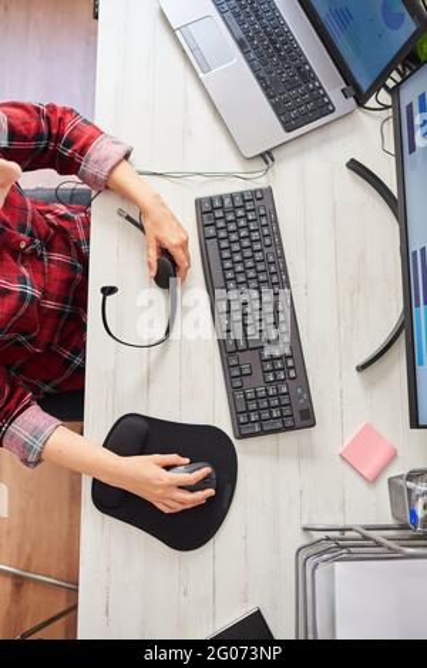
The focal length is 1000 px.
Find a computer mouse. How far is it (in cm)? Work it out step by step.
Position in the image: (194, 469)
Edge pixels: (171, 467), (215, 483)
Size in pixels = sqrt((215 - 171)^2 + (483 - 467)^2) = 47 px
Actual size: about 8.1 cm
Distance = focal length * actual size / size in pixels = 1000 * 8.1 / 47 = 172.3 cm
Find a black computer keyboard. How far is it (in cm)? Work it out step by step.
Position in the image: (254, 314)
Edge pixels: (231, 194), (276, 430)
Size in pixels = sqrt((276 - 231)^2 + (430 - 194)^2) = 240 px
Actual size: about 43.4 cm
Distance = focal length * actual size / size in pixels = 1000 * 43.4 / 240 = 180.8 cm
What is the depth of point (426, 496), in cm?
164.8
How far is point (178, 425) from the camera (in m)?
1.78
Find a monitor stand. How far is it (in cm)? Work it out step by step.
Position in the image: (394, 212)
Edge pixels: (366, 167), (383, 355)
Size in pixels = sqrt((383 - 366)^2 + (355 - 167)^2) = 189 px
Actual size: about 34.9 cm
Distance = focal length * actual size / size in pixels = 1000 * 34.9 / 189 = 184.7 cm
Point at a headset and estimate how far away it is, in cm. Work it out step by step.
Position in the image: (160, 281)
Edge pixels: (140, 215), (141, 346)
Size in pixels = sqrt((141 - 140)^2 + (346 - 215)^2) = 131 px
Actual size: about 23.5 cm
Distance = focal length * actual size / size in pixels = 1000 * 23.5 / 131 = 179.4 cm
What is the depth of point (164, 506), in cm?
173.2
